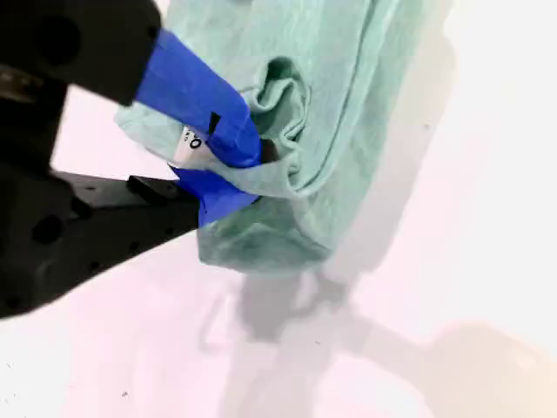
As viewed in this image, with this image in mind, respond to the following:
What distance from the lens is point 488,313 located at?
0.130 metres

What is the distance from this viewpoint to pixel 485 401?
13.1 cm

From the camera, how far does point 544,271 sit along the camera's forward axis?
122mm

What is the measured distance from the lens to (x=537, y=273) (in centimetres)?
12.3

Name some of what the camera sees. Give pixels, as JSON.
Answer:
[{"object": "t-shirt", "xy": [262, 226]}]

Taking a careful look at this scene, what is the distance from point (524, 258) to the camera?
125mm
